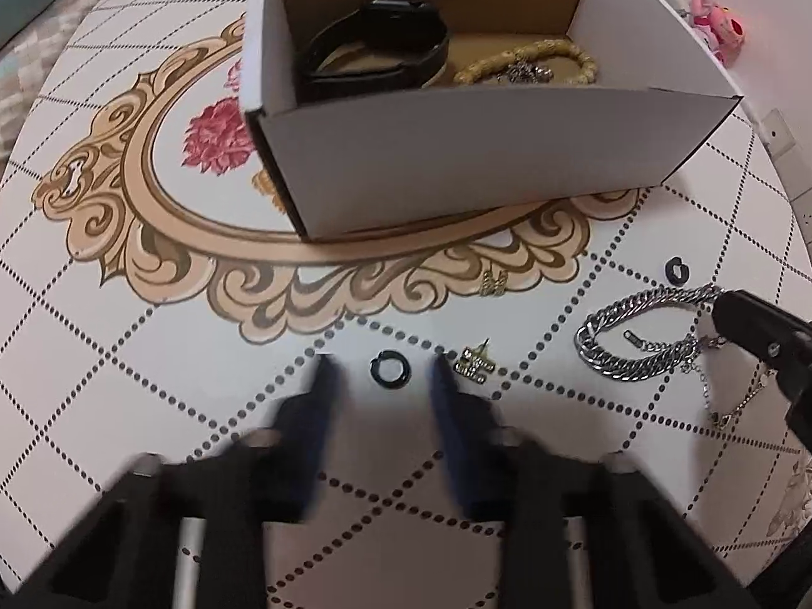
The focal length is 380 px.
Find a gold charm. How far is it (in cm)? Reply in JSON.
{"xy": [474, 363], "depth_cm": 12.8}
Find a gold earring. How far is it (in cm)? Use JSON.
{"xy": [493, 282], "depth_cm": 13.8}
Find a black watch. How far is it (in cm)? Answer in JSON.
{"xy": [378, 46], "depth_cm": 17.5}
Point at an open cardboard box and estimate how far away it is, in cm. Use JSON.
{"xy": [477, 153], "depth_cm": 11.0}
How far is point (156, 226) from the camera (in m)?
0.147
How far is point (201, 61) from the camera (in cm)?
18.5
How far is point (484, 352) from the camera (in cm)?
12.9
